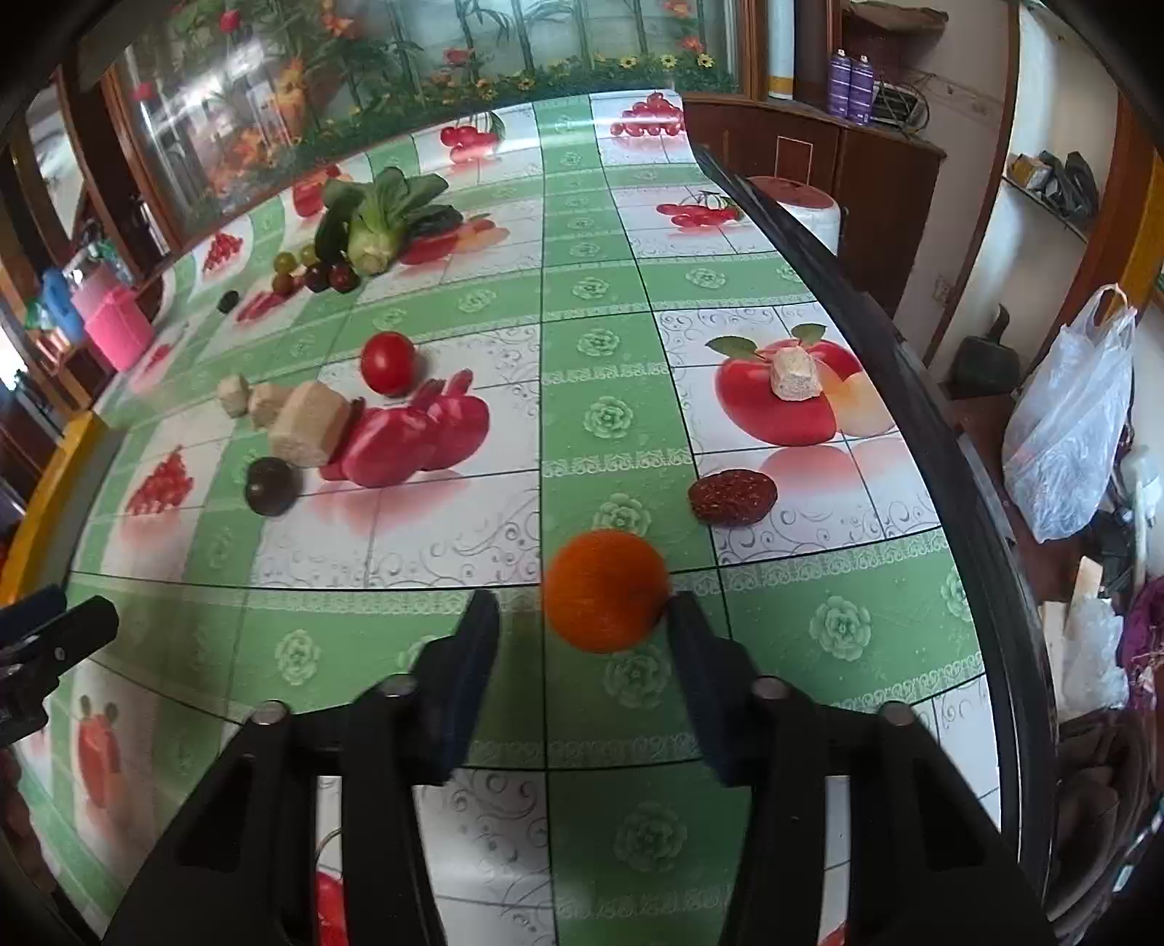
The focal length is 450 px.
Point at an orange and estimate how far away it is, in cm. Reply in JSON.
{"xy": [608, 586], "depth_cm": 11.0}
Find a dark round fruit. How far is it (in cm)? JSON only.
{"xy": [273, 481], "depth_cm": 16.2}
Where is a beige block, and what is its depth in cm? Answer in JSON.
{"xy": [309, 425], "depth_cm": 16.8}
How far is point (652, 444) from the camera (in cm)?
16.8
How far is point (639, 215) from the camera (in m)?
0.29
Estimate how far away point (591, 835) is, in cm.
9.7
